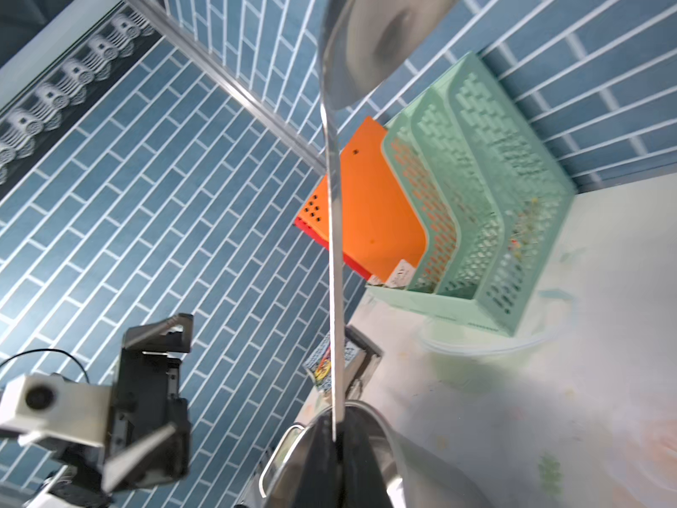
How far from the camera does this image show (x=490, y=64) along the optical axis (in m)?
0.414

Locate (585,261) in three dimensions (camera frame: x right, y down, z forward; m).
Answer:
(0.344, 0.010, 0.406)

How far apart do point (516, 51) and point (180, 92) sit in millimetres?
772

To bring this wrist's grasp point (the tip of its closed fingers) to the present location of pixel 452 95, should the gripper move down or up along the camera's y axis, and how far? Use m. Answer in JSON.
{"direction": "up", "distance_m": 0.252}

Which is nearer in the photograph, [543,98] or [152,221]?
[543,98]

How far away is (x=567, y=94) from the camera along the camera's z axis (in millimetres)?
392

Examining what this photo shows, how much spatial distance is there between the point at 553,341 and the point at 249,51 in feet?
2.586

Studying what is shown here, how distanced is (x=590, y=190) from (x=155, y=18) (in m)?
1.014

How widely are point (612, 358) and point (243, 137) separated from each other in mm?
869

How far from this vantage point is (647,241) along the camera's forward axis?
36.2 centimetres

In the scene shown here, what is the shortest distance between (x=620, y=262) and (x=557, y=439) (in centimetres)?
22.2

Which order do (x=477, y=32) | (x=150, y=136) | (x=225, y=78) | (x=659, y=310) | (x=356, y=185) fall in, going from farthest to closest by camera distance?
1. (x=225, y=78)
2. (x=150, y=136)
3. (x=356, y=185)
4. (x=477, y=32)
5. (x=659, y=310)

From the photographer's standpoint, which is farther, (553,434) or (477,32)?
(477,32)

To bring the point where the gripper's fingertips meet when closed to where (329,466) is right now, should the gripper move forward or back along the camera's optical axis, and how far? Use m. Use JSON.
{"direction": "back", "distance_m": 0.026}

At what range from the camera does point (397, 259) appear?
59.7 centimetres

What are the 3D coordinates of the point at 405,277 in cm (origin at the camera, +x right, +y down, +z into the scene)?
(14.0, 4.7, 60.2)

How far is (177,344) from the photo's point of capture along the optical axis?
0.309m

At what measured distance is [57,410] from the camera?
21.8 centimetres

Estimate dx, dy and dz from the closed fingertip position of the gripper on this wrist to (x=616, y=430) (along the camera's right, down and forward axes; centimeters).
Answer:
(27.4, 10.8, 18.7)

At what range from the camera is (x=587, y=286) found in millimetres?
384

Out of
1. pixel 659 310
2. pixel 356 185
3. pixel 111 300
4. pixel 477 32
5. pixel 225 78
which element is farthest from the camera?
pixel 225 78

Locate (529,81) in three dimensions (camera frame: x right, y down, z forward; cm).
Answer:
(26.0, -21.8, 40.2)

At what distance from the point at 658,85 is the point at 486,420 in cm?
42.0

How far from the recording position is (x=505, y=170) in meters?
0.430

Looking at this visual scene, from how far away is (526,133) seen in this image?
434 mm

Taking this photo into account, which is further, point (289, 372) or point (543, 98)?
point (289, 372)

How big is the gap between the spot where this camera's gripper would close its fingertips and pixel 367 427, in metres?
0.274
